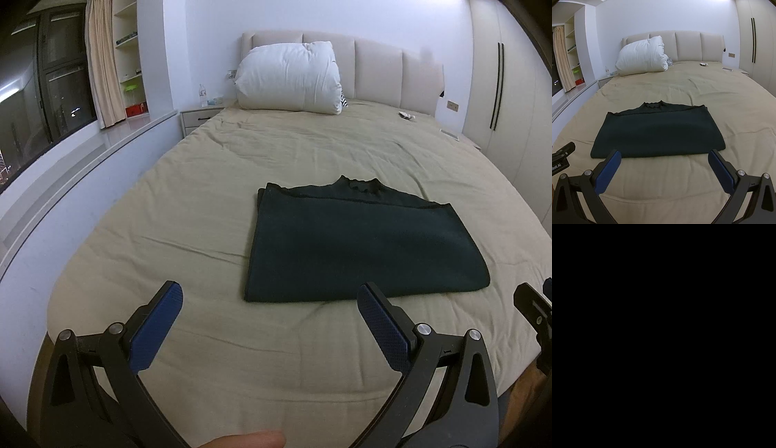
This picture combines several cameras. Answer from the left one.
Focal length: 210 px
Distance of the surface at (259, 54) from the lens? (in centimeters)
92.1 cm
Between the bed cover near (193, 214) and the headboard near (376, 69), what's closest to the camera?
the bed cover
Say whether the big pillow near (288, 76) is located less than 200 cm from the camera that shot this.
yes
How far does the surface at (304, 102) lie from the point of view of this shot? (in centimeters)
98.2 cm
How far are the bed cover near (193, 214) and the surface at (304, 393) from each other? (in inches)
14.0 in
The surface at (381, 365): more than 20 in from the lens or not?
no
